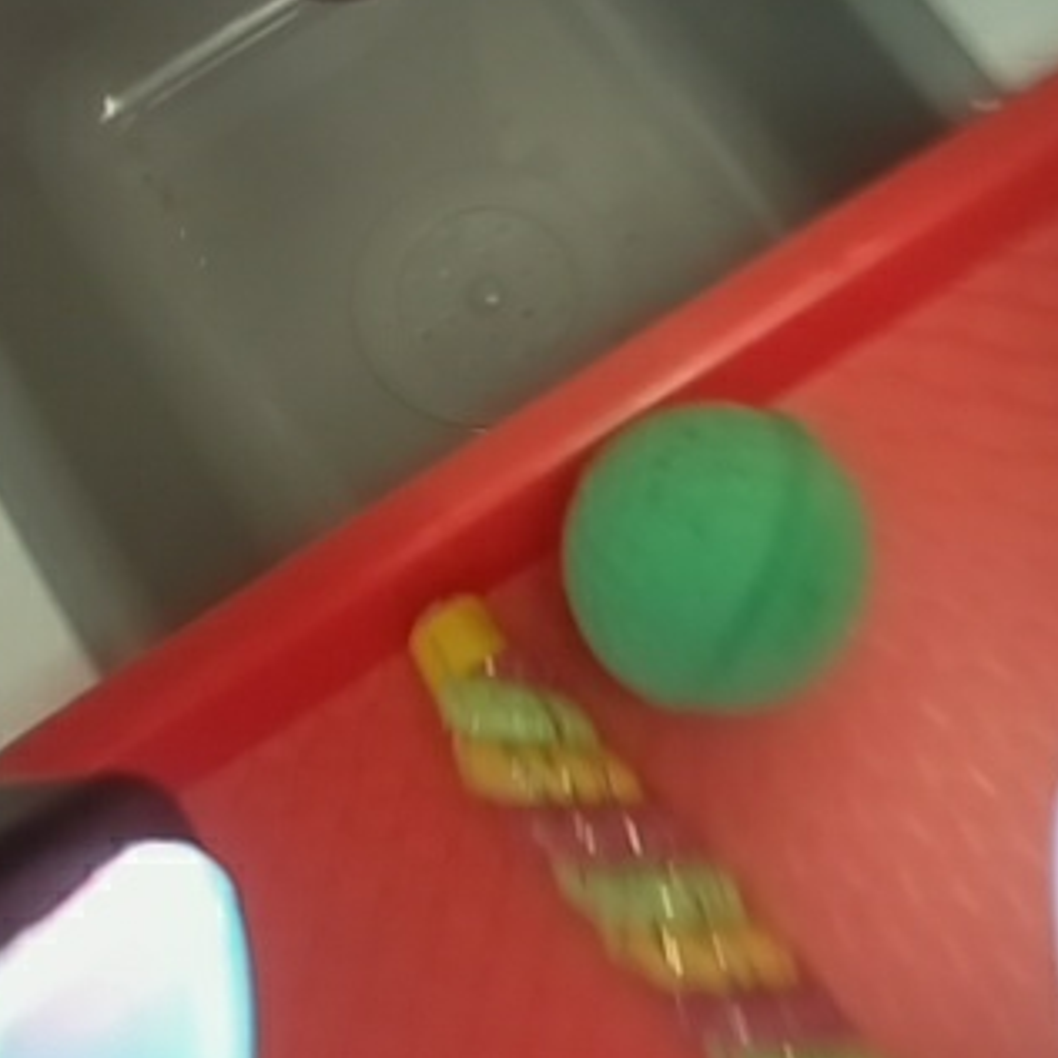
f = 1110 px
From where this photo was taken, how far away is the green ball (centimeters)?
13.5 cm.
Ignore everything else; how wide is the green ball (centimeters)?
3.9 cm.
